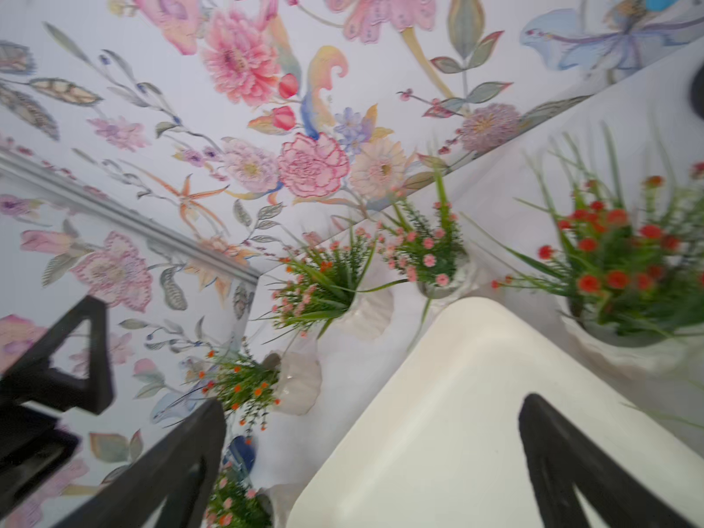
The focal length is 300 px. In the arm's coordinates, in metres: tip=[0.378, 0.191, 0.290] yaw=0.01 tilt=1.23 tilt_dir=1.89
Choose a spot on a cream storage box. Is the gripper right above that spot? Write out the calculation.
Cream storage box: at (458, 411)
Spot straight below the gripper: (573, 468)
Offset right in the picture ≈ -0.099 m
Offset up in the picture ≈ 0.054 m
Picture right, in the arm's axes = (cos(yaw), sin(yaw)) = (cos(0.01), sin(0.01)) = (1.000, 0.010)
Picture up, in the arm's axes = (-sin(yaw), cos(yaw)) = (-0.010, 1.000)
Move = offset right × picture right + offset up × picture up = -0.099 × (1.000, 0.010) + 0.054 × (-0.010, 1.000) = (-0.100, 0.053) m
Goal = tip + move = (0.378, 0.191) + (-0.100, 0.053) = (0.278, 0.244) m
Distance to move = √((-0.100)² + 0.053²) = 0.113 m
Lined up (within 0.02 m)? 0.113 ≥ 0.02, so no
